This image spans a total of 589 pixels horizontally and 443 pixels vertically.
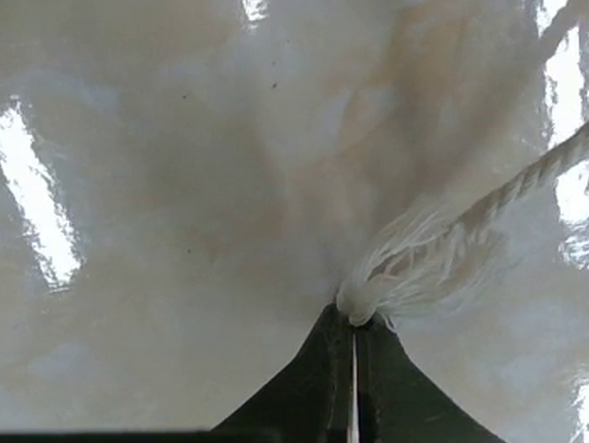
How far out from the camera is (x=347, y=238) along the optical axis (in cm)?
14.3

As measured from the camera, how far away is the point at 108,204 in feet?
0.465

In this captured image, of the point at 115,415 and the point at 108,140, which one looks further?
the point at 115,415

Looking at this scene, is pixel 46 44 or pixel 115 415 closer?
pixel 46 44

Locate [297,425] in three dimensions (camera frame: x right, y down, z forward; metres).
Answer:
(0.000, 0.025, 0.080)

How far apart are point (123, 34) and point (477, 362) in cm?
10.6

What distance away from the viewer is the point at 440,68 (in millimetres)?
130

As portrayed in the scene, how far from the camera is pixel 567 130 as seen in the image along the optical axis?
0.439 ft

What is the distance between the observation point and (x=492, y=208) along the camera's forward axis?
0.459 ft

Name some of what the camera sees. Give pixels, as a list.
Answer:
- white twisted cord (562, 160)

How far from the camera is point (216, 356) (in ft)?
0.505

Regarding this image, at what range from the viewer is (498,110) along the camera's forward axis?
0.435ft

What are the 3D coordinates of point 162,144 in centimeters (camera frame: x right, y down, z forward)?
(-2.7, -1.6, 13.7)

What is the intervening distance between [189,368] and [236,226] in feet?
0.123

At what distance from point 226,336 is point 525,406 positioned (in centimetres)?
7.6

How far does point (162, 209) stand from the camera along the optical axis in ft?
0.465

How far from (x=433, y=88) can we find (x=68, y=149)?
0.075 m
